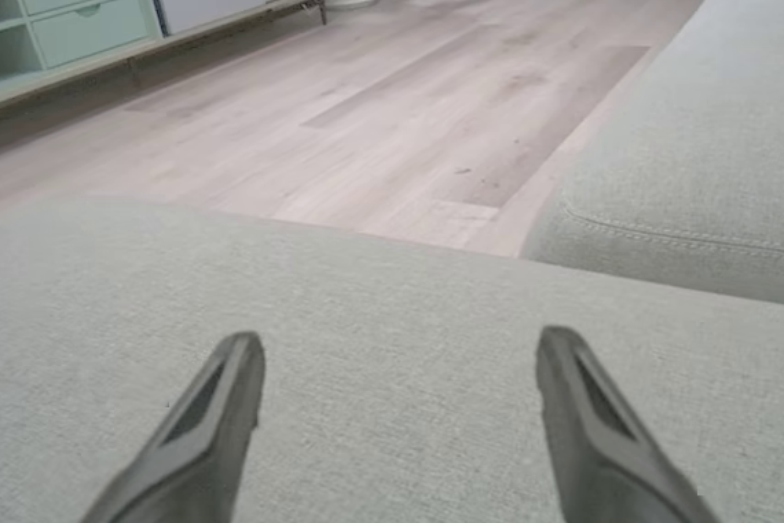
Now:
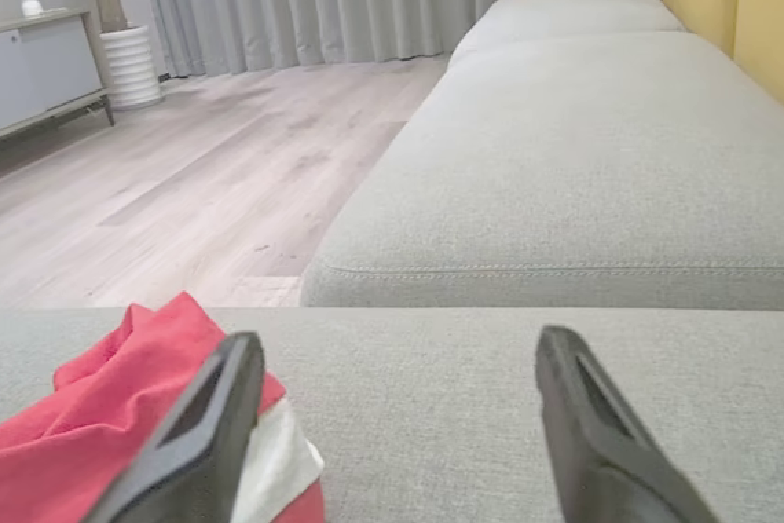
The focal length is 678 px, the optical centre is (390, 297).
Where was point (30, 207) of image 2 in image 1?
[240, 99]
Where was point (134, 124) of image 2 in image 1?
[345, 25]
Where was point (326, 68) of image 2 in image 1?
out of view
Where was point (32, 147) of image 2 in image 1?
[247, 40]
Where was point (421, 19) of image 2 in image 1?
out of view
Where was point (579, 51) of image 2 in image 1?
out of view
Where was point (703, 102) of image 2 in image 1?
out of view
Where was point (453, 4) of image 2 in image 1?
out of view
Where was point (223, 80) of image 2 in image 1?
out of view
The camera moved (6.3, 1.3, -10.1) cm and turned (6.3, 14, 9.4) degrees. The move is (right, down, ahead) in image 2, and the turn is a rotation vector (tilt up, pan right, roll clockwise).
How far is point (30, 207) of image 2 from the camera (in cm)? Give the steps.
Same point in image 1: (240, 99)
Lens distortion: small
Without the rotation = (240, 99) rotated by (-6.3, -14, -9.4) degrees = (32, 206)
Parallax in x = 32 - 30 = 2 px, too small to triangulate
Depth by eye ≈ 208.9 cm
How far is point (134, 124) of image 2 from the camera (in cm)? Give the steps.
Same point in image 1: (345, 25)
Lens distortion: small
Without the rotation = (345, 25) rotated by (-6.3, -14, -9.4) degrees = (138, 121)
Parallax in x = 138 - 134 = 4 px, too small to triangulate
Depth by eye ≈ 300.2 cm
